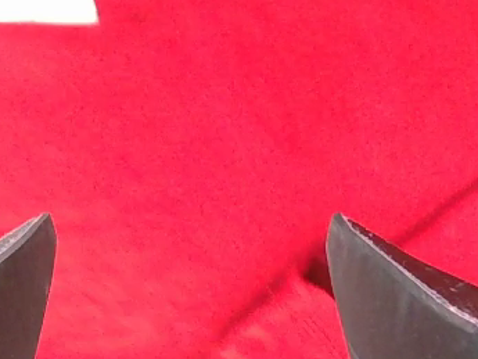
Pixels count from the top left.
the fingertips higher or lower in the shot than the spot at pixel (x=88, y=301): Higher.
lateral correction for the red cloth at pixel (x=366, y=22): Right.
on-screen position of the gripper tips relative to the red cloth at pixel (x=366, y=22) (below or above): Below.
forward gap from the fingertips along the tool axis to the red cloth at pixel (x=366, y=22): 122 millimetres.
